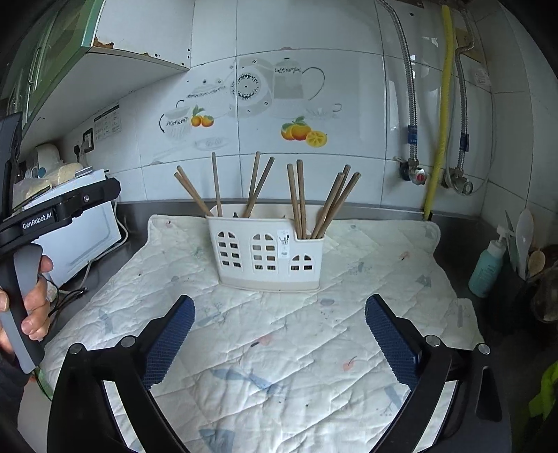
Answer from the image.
distance camera to the spot at pixel (380, 124) (inches) = 14.7
proximity winner the spot at pixel (256, 347) vs the spot at pixel (420, 247) = spot at pixel (256, 347)
depth at the spot at pixel (389, 131) (inches) = 14.8
the spot at pixel (382, 313) distance from viewpoint (inches) = 3.5
